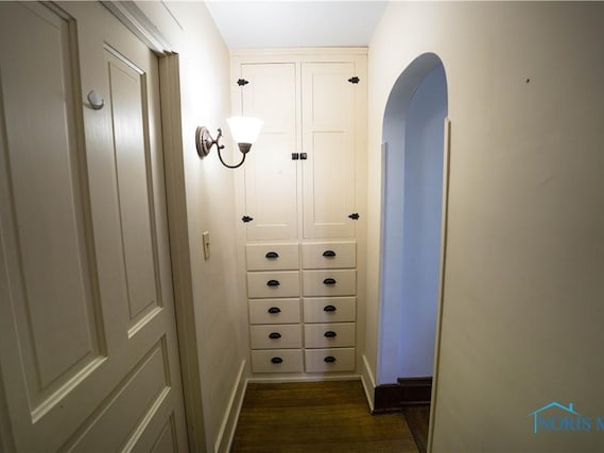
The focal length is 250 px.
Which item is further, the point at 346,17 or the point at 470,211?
the point at 346,17

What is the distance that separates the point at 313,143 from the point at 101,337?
4.90ft

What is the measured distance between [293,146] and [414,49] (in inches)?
35.5

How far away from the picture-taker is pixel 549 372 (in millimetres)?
465

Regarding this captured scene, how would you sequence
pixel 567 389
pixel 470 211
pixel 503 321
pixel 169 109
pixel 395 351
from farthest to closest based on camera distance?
pixel 395 351, pixel 169 109, pixel 470 211, pixel 503 321, pixel 567 389

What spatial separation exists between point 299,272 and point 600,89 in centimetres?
162

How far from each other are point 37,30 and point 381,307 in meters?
1.71

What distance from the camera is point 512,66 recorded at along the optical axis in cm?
51

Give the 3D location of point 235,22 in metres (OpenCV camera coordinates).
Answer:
(-0.38, -1.15, 1.41)

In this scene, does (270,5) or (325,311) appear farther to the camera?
(325,311)

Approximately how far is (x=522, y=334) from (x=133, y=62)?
4.12ft

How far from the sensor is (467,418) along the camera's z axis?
2.36 feet

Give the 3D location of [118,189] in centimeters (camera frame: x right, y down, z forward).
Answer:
(-51, -10, 70)

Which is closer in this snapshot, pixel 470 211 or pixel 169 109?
pixel 470 211

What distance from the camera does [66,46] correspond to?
563 millimetres

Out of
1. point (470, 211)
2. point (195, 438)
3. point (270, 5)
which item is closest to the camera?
point (470, 211)

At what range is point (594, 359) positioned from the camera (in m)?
0.39

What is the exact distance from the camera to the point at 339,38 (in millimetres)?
1572

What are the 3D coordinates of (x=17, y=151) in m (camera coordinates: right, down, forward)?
(-0.51, -0.14, 0.46)

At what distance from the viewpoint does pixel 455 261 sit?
2.52 feet

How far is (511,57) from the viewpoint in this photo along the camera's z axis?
0.52 meters

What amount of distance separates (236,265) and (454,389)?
140 centimetres

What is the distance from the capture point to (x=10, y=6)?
1.49 ft
